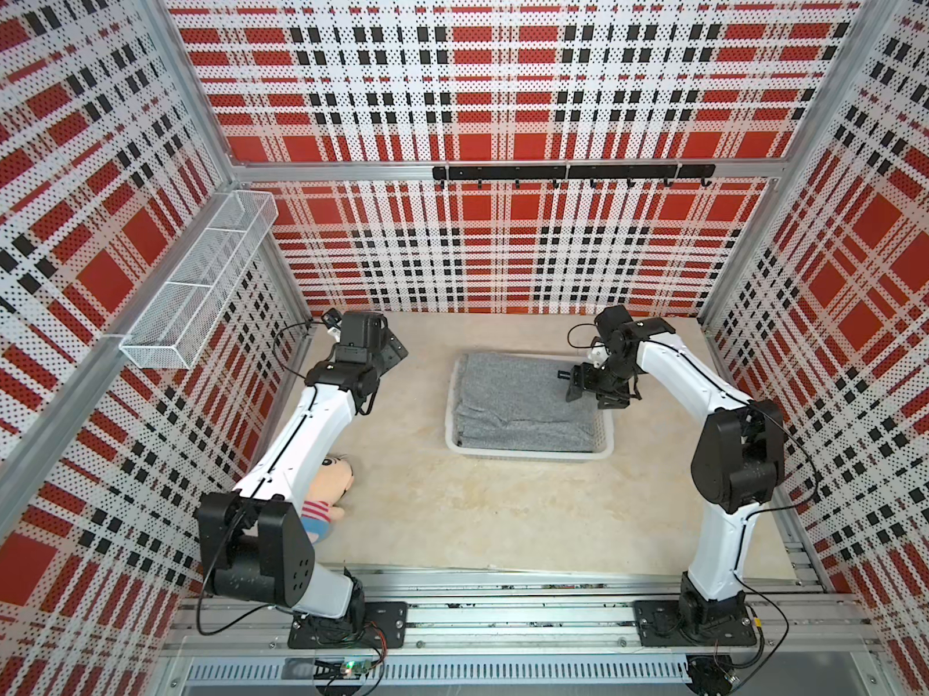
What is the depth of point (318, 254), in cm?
111.1
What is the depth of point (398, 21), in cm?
72.8
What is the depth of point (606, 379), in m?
0.80
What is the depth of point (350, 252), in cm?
111.2
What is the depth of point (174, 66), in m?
0.75
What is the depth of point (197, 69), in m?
0.78
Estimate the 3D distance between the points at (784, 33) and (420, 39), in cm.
64.1
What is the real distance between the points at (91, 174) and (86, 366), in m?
0.28
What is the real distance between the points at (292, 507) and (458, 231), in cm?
79.1
